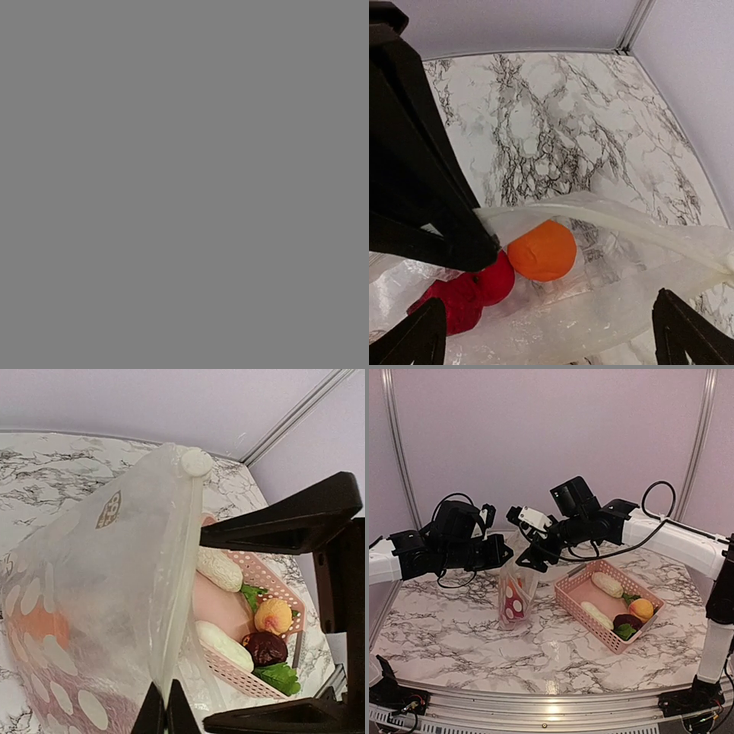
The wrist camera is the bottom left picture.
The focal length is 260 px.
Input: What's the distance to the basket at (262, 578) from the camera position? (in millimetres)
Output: 484 mm.
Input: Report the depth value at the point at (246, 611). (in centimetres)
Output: 48.6 cm.
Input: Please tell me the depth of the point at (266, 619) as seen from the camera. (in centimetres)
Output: 44.0 cm.
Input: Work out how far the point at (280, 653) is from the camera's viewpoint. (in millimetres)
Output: 399 mm.
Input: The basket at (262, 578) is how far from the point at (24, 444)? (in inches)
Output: 20.5 in.
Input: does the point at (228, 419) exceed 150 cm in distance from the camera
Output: No.
